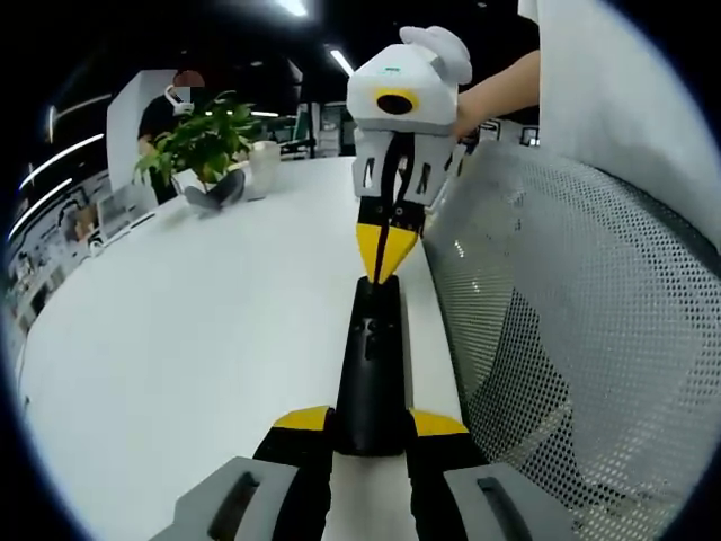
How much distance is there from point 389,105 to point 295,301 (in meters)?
0.18

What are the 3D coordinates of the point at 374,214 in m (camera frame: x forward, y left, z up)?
(0.188, -0.001, 0.063)

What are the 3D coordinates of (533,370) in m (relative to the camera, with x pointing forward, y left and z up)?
(0.113, -0.096, -0.047)

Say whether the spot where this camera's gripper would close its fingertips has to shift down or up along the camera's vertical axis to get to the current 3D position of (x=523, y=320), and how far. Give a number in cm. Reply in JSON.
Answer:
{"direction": "up", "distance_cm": 3.1}

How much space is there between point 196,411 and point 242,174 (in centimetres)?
57.8

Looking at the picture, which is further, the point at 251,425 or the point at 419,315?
the point at 419,315

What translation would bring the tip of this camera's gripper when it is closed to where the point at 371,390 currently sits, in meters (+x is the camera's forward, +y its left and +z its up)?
(0.008, -0.001, -0.008)

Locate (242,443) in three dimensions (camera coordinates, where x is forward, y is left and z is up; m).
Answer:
(0.107, 0.079, -0.092)

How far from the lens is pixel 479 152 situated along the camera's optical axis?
0.23 meters

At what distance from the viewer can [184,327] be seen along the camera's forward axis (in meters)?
0.18

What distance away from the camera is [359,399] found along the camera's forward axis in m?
0.13

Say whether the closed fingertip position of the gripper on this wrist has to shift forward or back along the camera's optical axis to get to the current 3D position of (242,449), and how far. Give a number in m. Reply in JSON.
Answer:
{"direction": "back", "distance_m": 0.021}

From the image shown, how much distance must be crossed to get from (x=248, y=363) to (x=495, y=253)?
0.21 metres

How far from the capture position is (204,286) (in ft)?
0.76

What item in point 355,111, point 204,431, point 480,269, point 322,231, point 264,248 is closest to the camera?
point 204,431

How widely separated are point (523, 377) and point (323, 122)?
6802mm

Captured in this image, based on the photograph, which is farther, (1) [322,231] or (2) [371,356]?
(1) [322,231]

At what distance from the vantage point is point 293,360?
0.530 ft

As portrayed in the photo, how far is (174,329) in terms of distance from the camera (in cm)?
17.4

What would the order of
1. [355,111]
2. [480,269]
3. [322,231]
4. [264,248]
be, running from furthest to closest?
[322,231], [264,248], [480,269], [355,111]

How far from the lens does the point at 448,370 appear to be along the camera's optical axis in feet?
0.51

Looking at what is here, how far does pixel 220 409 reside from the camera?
122 millimetres

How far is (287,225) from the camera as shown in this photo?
365 millimetres

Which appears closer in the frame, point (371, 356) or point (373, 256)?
point (371, 356)

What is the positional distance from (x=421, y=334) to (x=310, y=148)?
1846mm

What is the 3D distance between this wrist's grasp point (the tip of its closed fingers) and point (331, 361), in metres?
0.05

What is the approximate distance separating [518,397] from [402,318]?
11.1 centimetres
